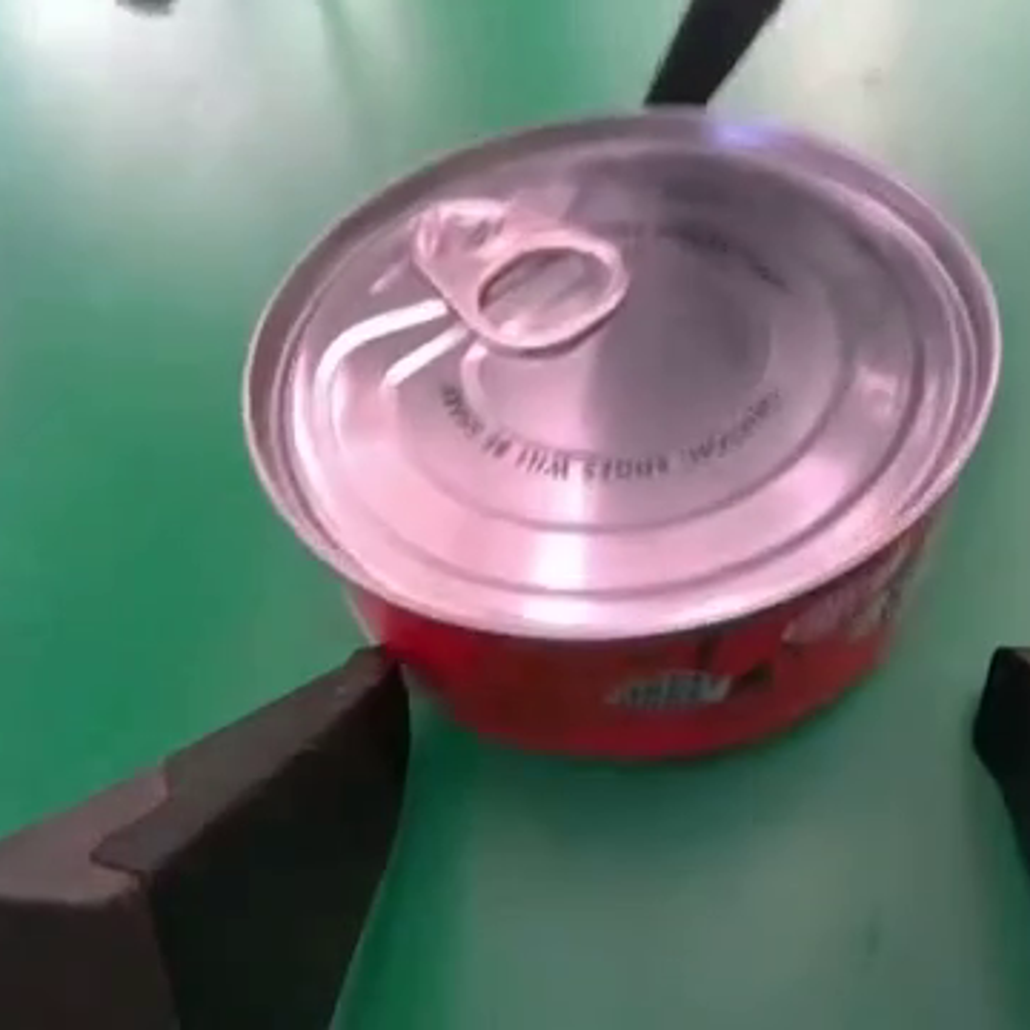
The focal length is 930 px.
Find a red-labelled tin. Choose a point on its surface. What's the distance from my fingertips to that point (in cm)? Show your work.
Where the fingertips would meet: at (708, 686), depth ≈ 11.0 cm
Red-labelled tin: at (625, 361), depth ≈ 9.6 cm
Forward = object depth − fingertip depth = 9.6 − 11.0 = -1.4 cm
Right of the fingertips ≈ -1.0 cm
Down from the fingertips ≈ -3.6 cm
Distance = √(forward² + right² + down²) = √((-1.4)² + (-1.0)² + (-3.6)²) = 4.0 cm
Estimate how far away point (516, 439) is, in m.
0.093
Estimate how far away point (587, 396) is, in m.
0.095
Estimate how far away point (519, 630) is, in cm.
8.2
